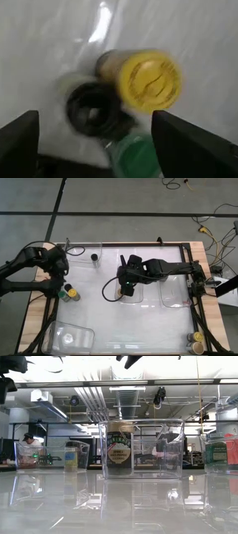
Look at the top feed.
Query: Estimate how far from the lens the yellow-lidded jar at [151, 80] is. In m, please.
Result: Its depth is about 0.213 m.
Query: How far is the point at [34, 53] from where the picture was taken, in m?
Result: Roughly 0.285 m from the viewpoint.
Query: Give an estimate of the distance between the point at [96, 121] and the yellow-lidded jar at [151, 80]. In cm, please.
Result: roughly 5.5 cm
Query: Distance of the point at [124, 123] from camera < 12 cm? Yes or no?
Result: No.
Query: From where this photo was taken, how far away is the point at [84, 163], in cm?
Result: It's about 32.1 cm away.
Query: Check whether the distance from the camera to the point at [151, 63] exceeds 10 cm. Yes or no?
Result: Yes.
